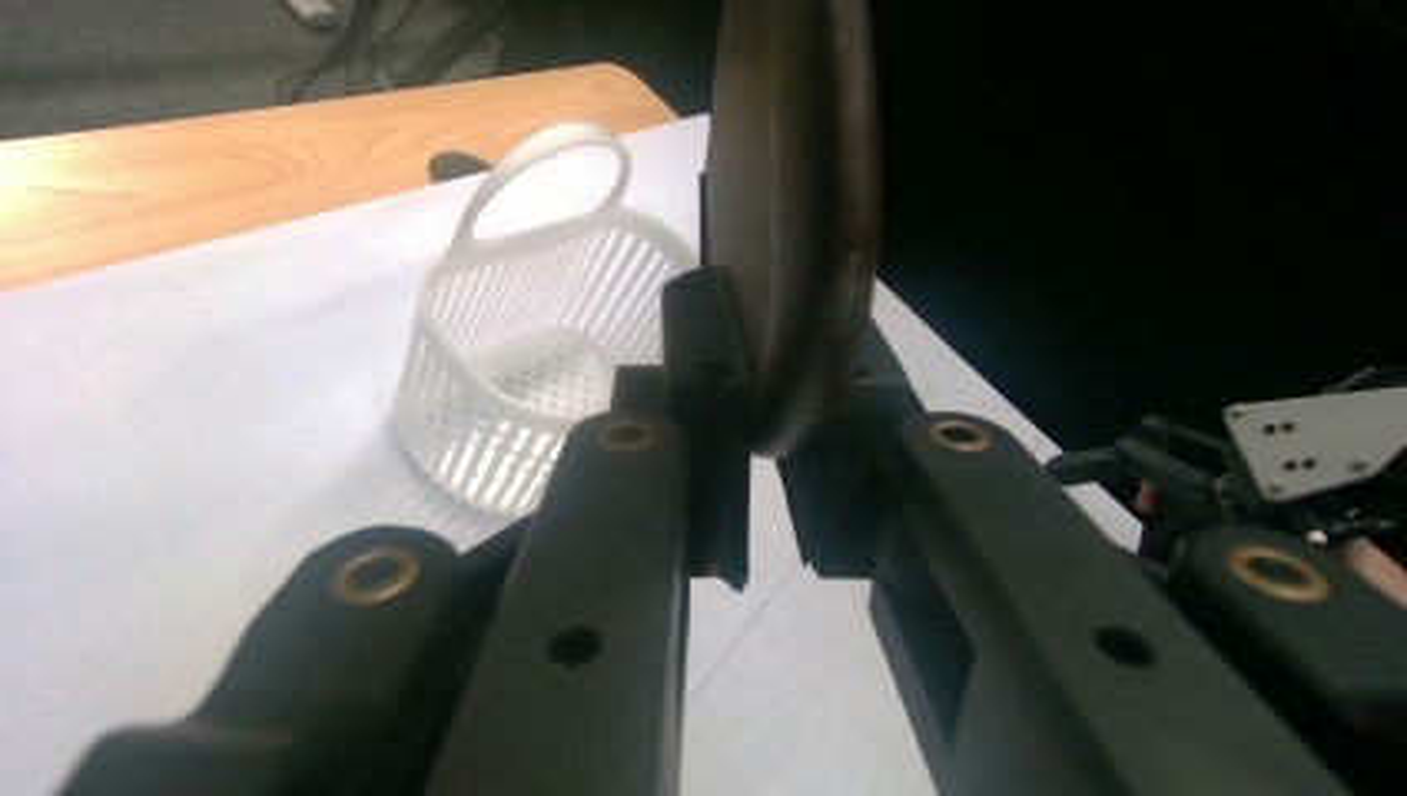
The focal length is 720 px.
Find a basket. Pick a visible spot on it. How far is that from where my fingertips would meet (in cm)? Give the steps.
Where the fingertips would meet: at (735, 367), depth ≈ 10.8 cm
Basket: at (539, 296), depth ≈ 34.3 cm
Ahead = object depth - fingertip depth = 34.3 - 10.8 = 23.5 cm
Right of the fingertips ≈ -8.3 cm
Down from the fingertips ≈ -4.4 cm
Total distance = √(ahead² + right² + down²) = √(23.5² + (-8.3)² + (-4.4)²) = 25.3 cm
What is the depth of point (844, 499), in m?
0.088
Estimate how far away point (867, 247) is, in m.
0.069
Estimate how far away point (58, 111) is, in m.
1.070
